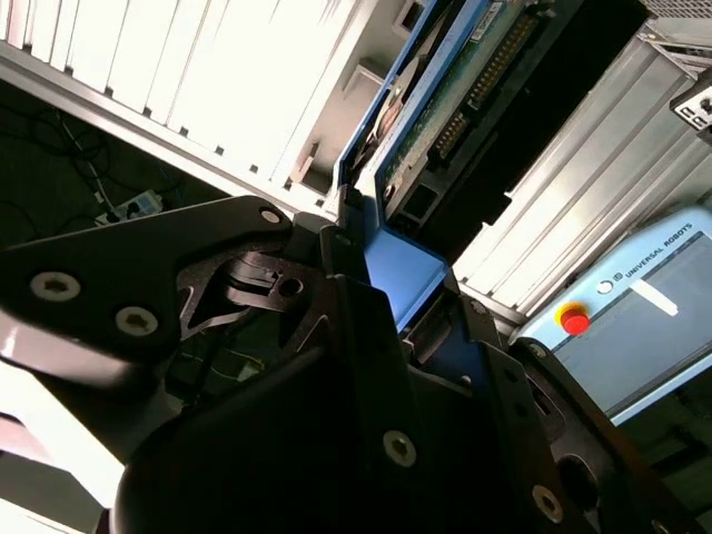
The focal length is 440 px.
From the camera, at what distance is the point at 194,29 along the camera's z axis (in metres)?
0.40

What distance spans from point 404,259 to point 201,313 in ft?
0.19

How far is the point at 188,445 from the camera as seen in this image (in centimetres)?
5.9

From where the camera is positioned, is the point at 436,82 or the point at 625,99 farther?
the point at 625,99

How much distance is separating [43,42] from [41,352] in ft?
1.57

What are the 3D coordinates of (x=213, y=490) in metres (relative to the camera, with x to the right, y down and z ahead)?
(-0.018, 0.029, 0.056)

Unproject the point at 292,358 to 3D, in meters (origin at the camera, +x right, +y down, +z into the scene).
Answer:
(-0.012, 0.017, 0.082)

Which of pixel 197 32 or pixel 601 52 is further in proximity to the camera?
pixel 197 32

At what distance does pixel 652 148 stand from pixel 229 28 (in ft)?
1.42

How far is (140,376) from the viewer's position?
2.54 inches

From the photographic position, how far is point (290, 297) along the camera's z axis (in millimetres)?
110

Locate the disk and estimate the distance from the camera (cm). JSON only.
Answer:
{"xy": [467, 100], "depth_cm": 12.0}

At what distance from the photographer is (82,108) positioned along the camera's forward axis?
1.429 ft

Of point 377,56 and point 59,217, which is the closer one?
point 377,56

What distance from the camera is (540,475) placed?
75mm

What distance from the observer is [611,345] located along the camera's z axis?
536mm

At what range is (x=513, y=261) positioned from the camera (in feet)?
1.70

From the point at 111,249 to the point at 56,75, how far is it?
1.509 feet
